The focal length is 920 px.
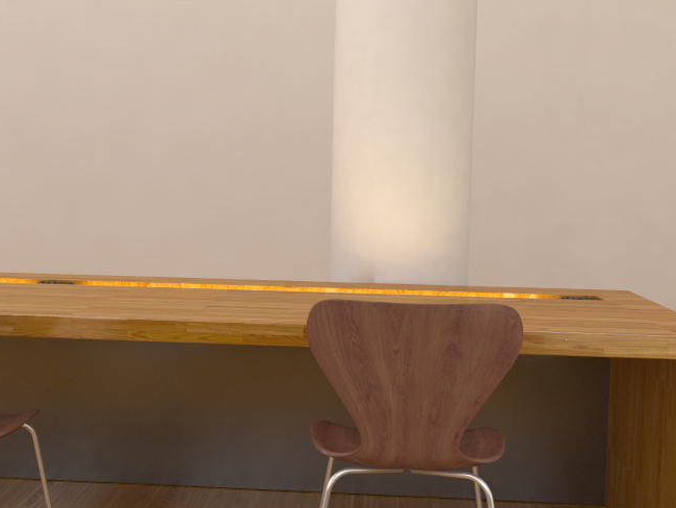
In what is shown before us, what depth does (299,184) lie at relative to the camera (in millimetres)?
4406

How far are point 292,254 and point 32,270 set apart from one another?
4.23ft

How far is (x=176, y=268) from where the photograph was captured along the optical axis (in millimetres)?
4462

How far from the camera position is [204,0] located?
4.35 m

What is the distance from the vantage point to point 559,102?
14.2 ft

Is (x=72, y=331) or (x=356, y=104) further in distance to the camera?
(x=356, y=104)

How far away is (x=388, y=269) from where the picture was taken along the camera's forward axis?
2.67m

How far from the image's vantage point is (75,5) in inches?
172

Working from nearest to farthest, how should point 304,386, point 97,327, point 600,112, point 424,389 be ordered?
1. point 424,389
2. point 97,327
3. point 304,386
4. point 600,112

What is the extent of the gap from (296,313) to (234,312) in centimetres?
14

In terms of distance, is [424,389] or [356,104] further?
[356,104]

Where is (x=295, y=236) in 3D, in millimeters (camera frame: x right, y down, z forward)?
(-203, -83, 4429)

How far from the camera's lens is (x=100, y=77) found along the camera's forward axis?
440 centimetres

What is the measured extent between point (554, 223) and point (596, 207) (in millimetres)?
204

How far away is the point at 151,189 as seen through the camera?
4433mm

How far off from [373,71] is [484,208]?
6.10 feet

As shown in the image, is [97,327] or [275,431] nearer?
[97,327]

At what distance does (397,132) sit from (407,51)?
230 millimetres

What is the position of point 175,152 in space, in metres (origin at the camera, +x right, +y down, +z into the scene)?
(-0.78, -0.49, 4.41)

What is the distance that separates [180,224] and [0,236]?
2.95 ft

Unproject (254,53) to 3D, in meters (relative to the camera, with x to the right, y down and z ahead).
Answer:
(-0.40, -0.95, 4.36)

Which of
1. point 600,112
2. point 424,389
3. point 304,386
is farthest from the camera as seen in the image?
point 600,112

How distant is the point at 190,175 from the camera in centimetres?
442
